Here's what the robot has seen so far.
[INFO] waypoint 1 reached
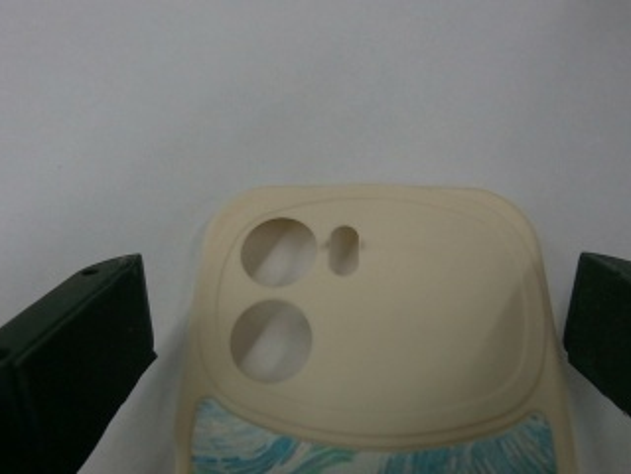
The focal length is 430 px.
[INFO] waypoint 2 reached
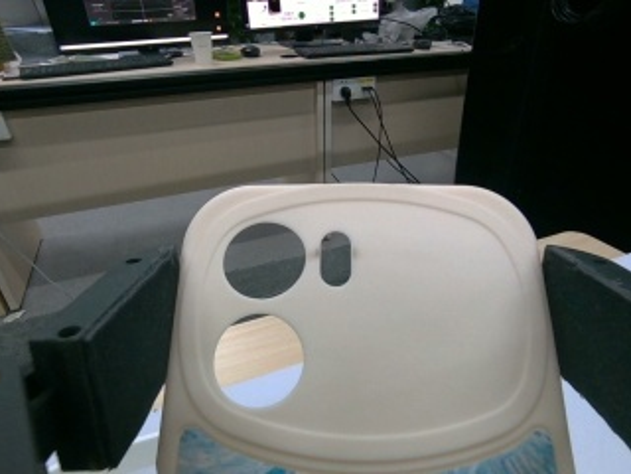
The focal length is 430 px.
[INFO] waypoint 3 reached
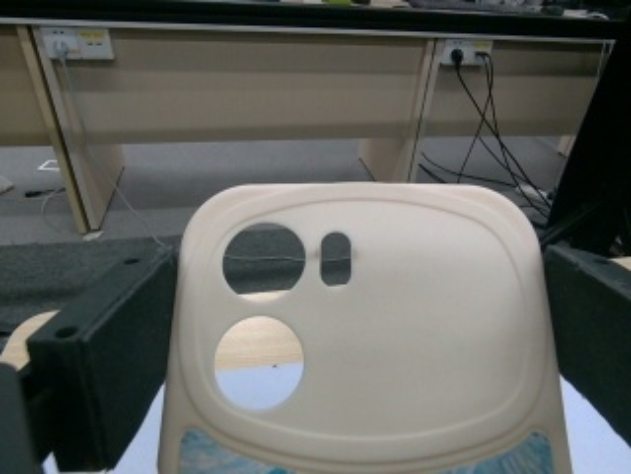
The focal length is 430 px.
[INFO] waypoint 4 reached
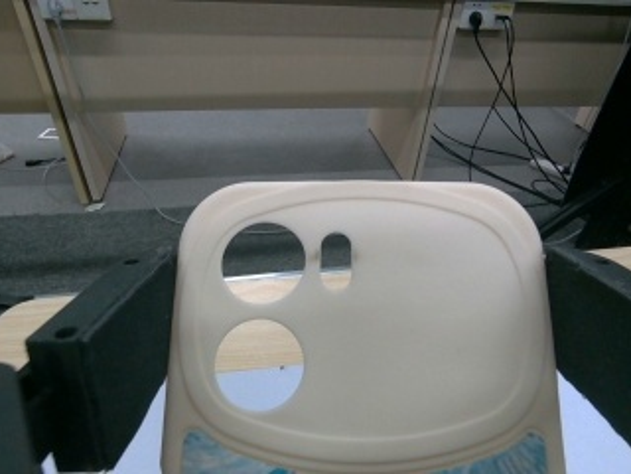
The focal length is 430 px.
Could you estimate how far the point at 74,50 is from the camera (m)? 1.251
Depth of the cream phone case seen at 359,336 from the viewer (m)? 0.087
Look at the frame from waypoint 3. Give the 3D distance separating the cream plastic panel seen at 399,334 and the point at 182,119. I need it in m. 1.481
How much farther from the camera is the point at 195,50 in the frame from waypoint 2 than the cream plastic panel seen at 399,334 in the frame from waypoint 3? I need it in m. 1.314
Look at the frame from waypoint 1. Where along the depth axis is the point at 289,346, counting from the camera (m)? 0.109
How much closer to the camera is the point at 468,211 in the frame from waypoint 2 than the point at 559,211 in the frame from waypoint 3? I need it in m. 1.228
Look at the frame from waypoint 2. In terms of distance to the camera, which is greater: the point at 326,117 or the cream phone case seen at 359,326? point at 326,117
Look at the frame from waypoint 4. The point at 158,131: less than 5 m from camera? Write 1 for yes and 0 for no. 1
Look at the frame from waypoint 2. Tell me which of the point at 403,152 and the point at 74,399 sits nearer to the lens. point at 74,399
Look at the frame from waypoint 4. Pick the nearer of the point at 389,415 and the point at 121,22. point at 389,415
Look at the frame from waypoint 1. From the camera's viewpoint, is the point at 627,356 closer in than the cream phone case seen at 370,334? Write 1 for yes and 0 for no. 1
